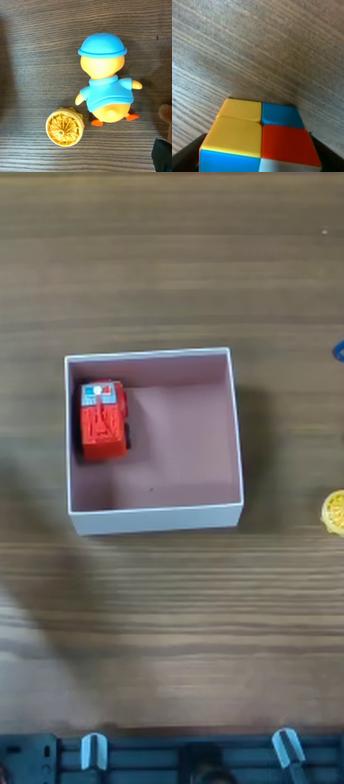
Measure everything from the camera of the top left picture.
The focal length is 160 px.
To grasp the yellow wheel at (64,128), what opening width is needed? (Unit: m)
0.052 m wide.
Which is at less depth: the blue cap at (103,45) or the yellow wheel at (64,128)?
The nearer one is the blue cap.
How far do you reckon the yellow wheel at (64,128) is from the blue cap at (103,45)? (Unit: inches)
4.5 in or so.
